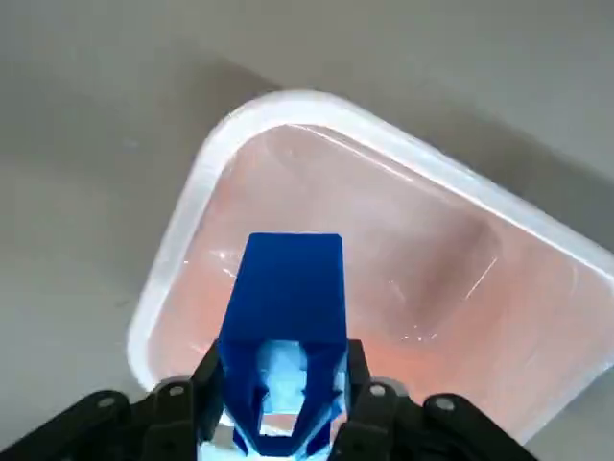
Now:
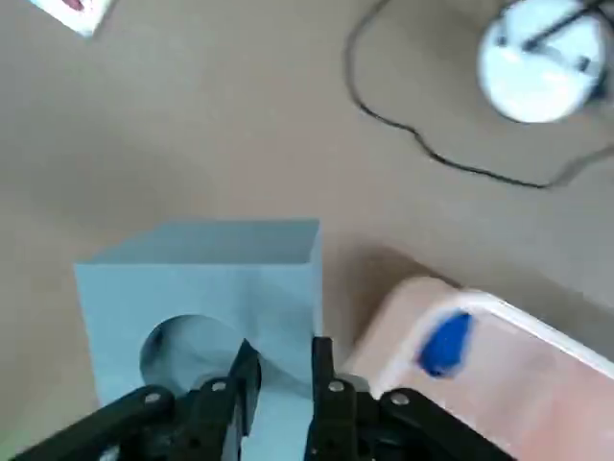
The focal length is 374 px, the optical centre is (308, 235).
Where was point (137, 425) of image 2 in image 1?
on the gripper
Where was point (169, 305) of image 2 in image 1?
out of view
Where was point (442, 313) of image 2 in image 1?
[247, 134]
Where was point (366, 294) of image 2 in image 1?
hidden
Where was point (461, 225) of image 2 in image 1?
[359, 21]
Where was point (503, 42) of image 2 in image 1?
out of view
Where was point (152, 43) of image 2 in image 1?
out of view
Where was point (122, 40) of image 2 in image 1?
out of view
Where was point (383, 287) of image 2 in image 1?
hidden
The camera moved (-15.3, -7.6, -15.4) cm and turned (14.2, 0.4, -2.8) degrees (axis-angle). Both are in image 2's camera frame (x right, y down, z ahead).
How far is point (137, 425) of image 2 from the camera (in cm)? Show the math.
In image 1: it moves with the camera, so can't triangulate
Depth by eye ≈ 9.5 cm
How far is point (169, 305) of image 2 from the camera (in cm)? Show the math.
In image 1: out of view, so can't triangulate
Depth by eye ≈ 14.2 cm
